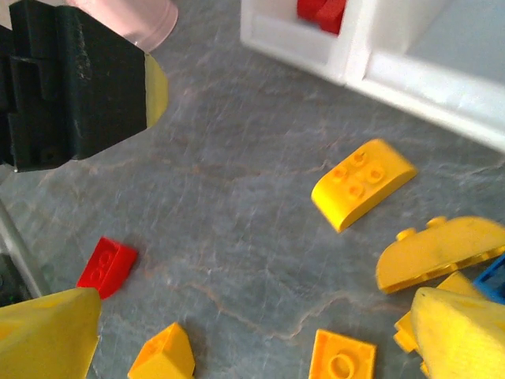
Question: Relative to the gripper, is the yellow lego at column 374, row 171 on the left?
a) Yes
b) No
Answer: b)

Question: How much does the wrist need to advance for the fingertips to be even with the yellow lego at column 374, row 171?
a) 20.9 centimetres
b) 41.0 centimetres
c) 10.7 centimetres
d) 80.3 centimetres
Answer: c)

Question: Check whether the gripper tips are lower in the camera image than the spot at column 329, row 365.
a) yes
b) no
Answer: b)

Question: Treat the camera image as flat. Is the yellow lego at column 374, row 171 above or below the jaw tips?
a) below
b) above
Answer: b)

